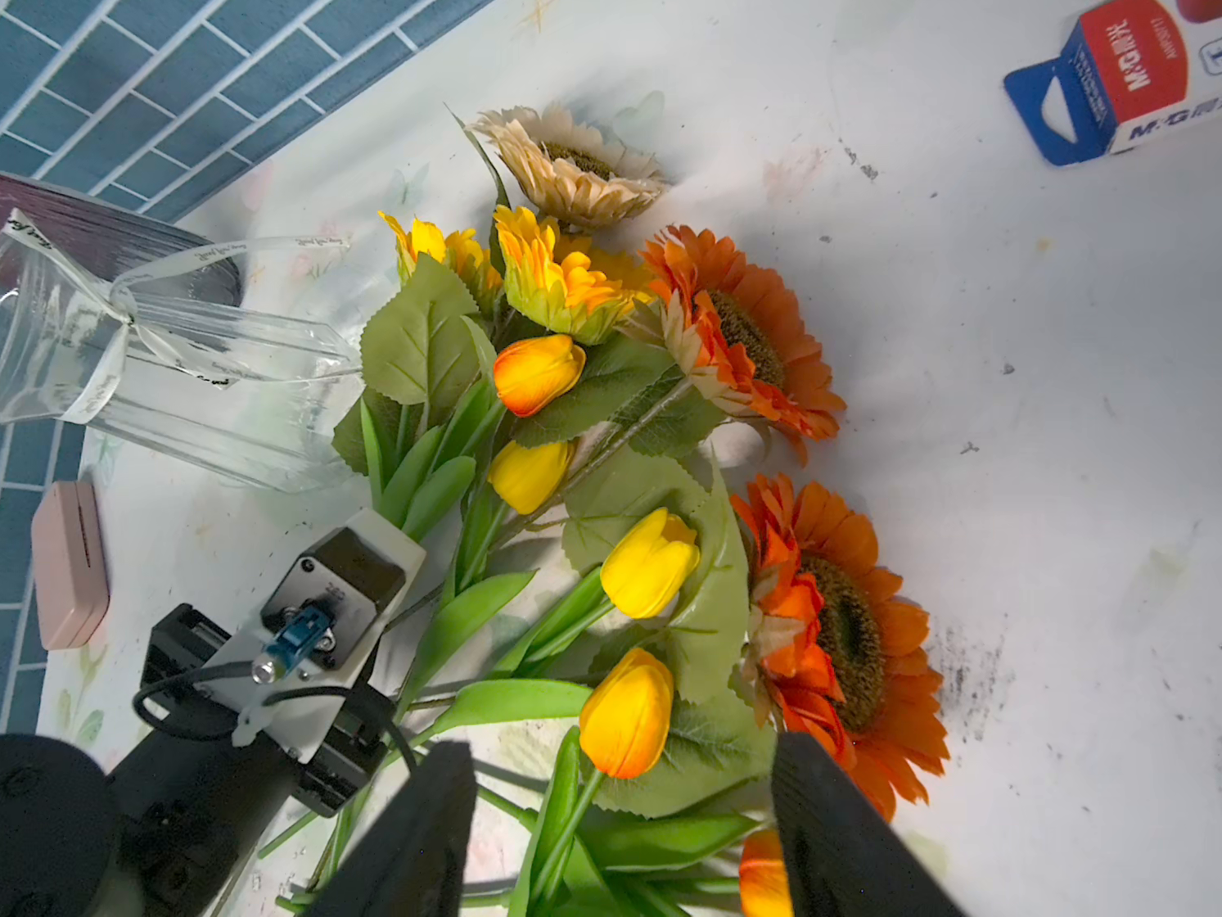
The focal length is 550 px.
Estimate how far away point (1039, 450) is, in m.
0.203
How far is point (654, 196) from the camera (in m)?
0.284
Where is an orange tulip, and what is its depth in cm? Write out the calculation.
Pixel: (537, 369)
Edges: (499, 396), (574, 343)
Apparent span = sqrt((574 - 499)**2 + (396 - 343)**2) = 92 px
Physical span ~ 4.1 cm
Distance = focal length * physical span / apparent span = 550 * 4.1 / 92 = 24.5 cm
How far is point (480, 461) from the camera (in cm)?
29.6
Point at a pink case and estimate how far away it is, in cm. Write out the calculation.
Pixel: (68, 543)
Edges: (59, 482), (78, 646)
Apparent span = sqrt((78 - 59)**2 + (646 - 482)**2) = 165 px
Physical span ~ 16.0 cm
Distance = focal length * physical span / apparent span = 550 * 16.0 / 165 = 53.3 cm
